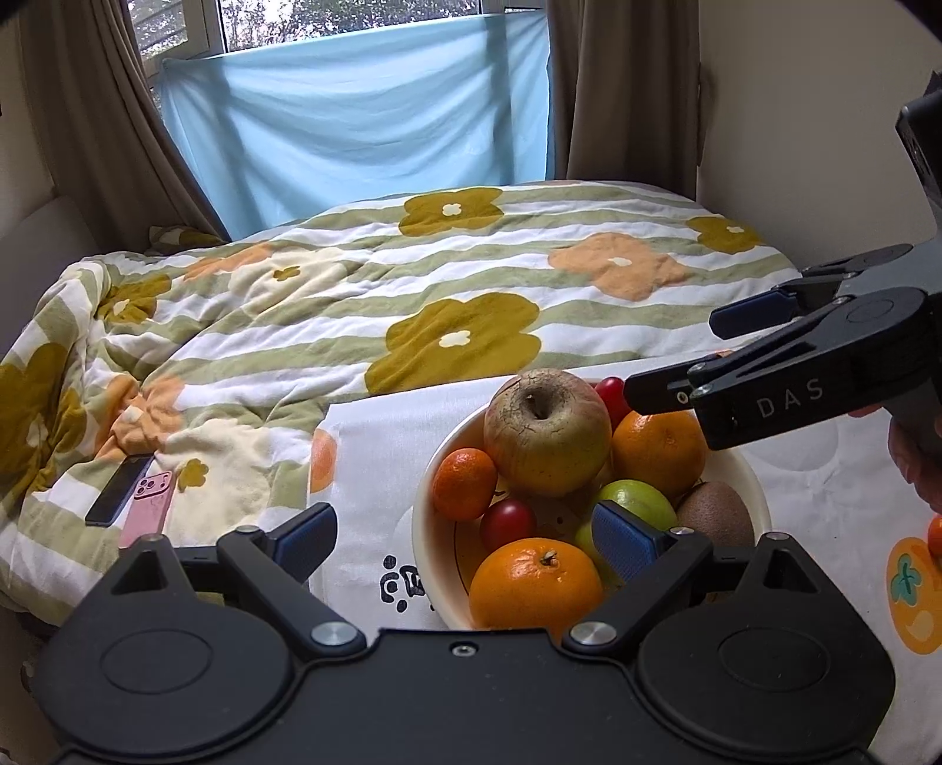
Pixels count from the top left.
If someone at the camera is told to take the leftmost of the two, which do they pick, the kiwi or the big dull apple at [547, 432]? The big dull apple
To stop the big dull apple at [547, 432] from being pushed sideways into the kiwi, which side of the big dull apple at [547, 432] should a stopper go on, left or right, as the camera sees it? Right
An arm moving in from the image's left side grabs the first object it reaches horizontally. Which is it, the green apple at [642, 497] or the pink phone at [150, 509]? The pink phone
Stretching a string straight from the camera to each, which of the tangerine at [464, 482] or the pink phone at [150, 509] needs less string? The tangerine
